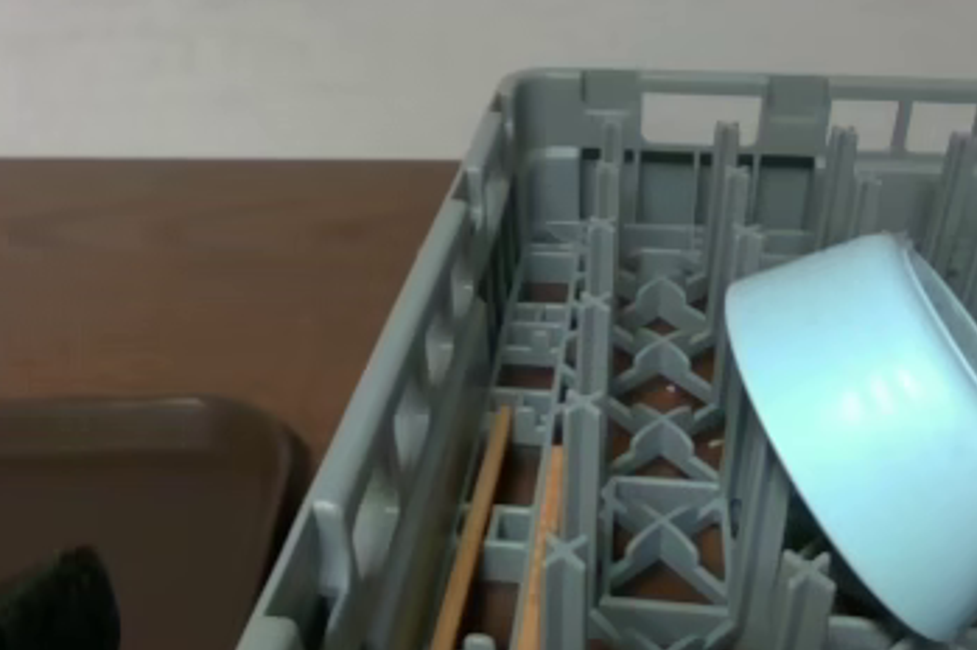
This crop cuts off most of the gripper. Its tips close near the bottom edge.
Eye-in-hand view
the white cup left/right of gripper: right
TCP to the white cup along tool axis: 0.117 m
